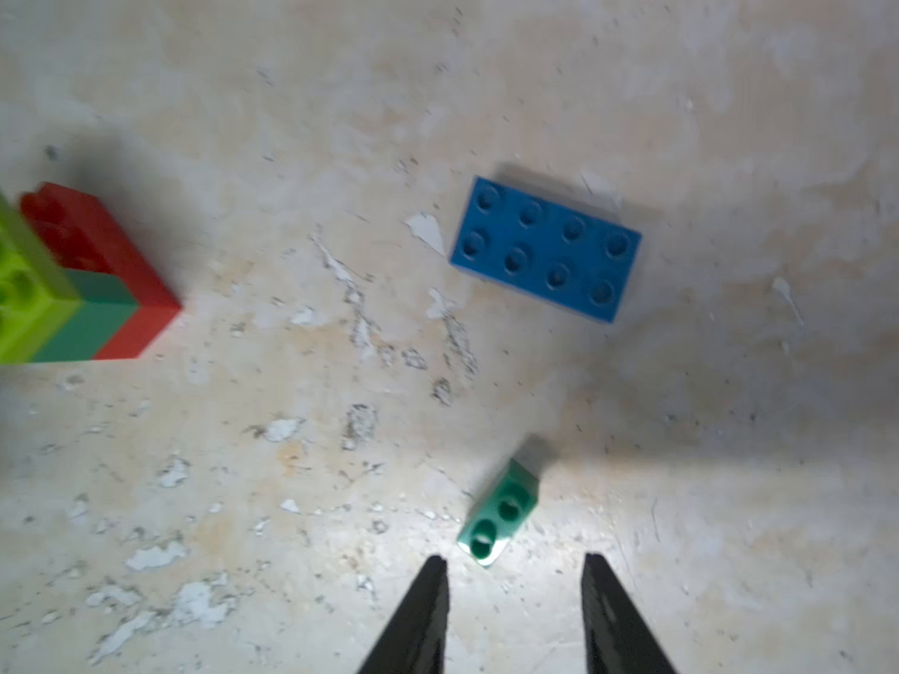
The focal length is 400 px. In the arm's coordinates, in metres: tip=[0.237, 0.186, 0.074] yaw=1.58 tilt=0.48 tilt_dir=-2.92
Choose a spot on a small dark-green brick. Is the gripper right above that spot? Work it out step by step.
Small dark-green brick: at (497, 512)
Spot straight below the gripper: (519, 501)
Offset right in the image ≈ -0.008 m
Offset up in the image ≈ -0.003 m
Image right, in the arm's axes = (cos(yaw), sin(yaw)) = (cos(1.58), sin(1.58)) = (-0.009, 1.000)
Image up, in the arm's axes = (-sin(yaw), cos(yaw)) = (-1.000, -0.009)
Move = offset right × image right + offset up × image up = -0.008 × (-0.009, 1.000) + (-0.003) × (-1.000, -0.009) = (0.003, -0.008) m
Target = tip + move = (0.237, 0.186) + (0.003, -0.008) = (0.240, 0.178) m
Distance to move = √(0.003² + (-0.008)²) = 0.009 m
Lined up (within 0.02 m)? 0.009 < 0.02, so yes
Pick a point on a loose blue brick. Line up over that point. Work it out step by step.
Loose blue brick: at (544, 247)
Spot straight below the gripper: (519, 501)
Offset right in the image ≈ 0.008 m
Offset up in the image ≈ 0.084 m
Image right, in the arm's axes = (cos(yaw), sin(yaw)) = (cos(1.58), sin(1.58)) = (-0.009, 1.000)
Image up, in the arm's axes = (-sin(yaw), cos(yaw)) = (-1.000, -0.009)
Move = offset right × image right + offset up × image up = 0.008 × (-0.009, 1.000) + 0.084 × (-1.000, -0.009) = (-0.084, 0.007) m
Target = tip + move = (0.237, 0.186) + (-0.084, 0.007) = (0.153, 0.193) m
Distance to move = √((-0.084)² + 0.007²) = 0.084 m
Already lined up (within 0.02 m)? 0.084 ≥ 0.02, so no
